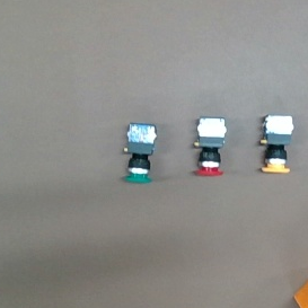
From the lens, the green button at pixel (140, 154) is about 58.9 centimeters away.
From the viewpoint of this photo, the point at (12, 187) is 63.1 centimeters away.
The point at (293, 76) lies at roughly 58.8 centimeters from the camera.
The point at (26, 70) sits 61.8 centimeters from the camera.
